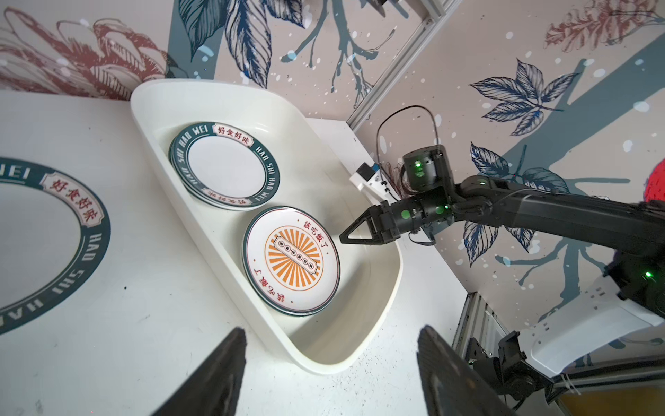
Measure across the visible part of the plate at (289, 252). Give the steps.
Actual size ~ 18.1 cm
Opposite edges: (267, 209), (315, 312)
Size in the image = sqrt((315 - 267)**2 + (312 - 209)**2) = 114 px
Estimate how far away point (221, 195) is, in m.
0.384
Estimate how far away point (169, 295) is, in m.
0.288
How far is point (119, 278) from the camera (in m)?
0.269
